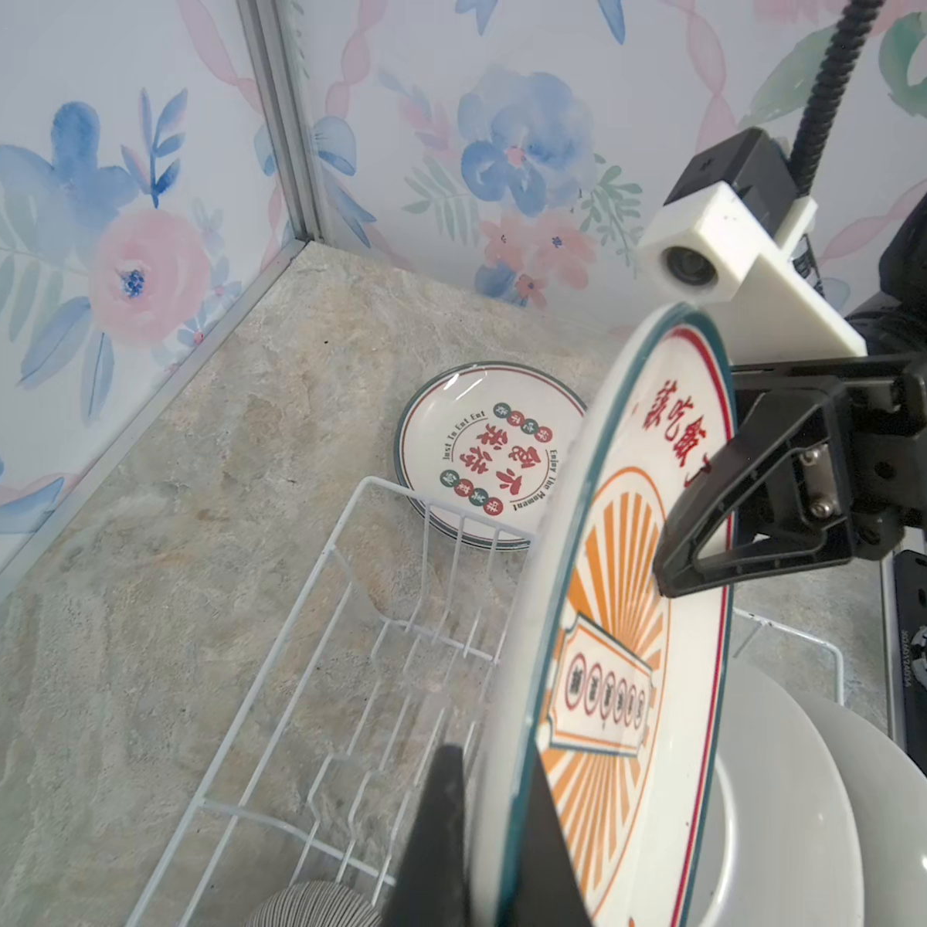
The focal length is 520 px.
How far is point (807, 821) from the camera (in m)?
0.230
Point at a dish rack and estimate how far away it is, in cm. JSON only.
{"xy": [372, 680], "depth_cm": 41.0}
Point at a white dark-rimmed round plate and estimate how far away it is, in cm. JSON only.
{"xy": [491, 422], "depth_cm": 52.9}
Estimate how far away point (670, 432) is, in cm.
15.9
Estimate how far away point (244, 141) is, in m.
0.582
